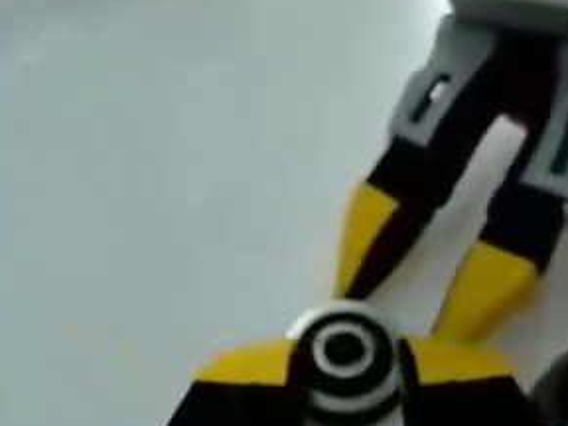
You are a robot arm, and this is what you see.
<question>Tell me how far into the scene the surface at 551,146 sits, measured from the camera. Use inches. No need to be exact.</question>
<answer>4 in</answer>
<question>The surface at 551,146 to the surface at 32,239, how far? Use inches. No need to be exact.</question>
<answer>9 in</answer>
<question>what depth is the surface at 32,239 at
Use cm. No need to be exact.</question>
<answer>20 cm</answer>
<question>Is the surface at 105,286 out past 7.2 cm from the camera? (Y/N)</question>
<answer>Y</answer>
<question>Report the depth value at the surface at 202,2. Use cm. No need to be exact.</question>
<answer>42 cm</answer>
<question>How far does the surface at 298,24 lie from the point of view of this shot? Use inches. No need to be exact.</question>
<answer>14 in</answer>
